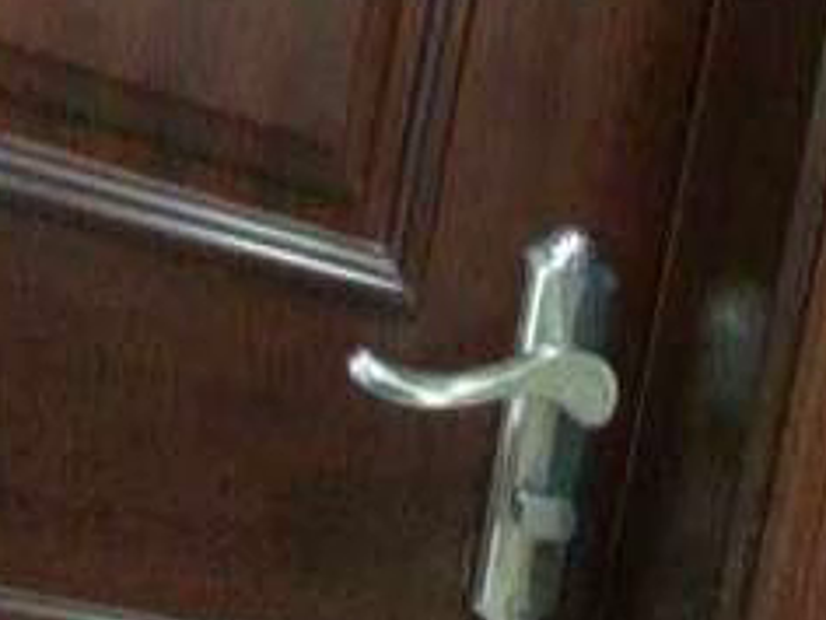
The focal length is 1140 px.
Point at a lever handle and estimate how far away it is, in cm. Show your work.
Pixel: (572, 376)
Endpoints: (362, 387), (617, 387)
Size in the image = 617 - 362 = 255 px
Physical size: about 11.5 cm
Distance = focal length * physical size / size in the image = 1140 * 11.5 / 255 = 51.4 cm
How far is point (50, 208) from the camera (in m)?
0.493
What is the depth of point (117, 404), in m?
0.504
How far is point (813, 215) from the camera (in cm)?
46.3
